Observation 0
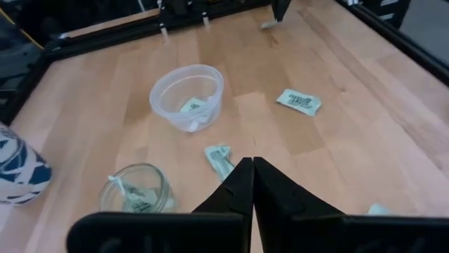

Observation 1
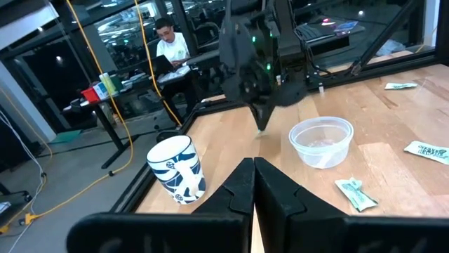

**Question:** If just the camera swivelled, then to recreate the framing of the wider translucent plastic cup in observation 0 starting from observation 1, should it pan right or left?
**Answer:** right

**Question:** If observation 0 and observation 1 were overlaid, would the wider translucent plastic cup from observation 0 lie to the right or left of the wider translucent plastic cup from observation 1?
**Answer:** left

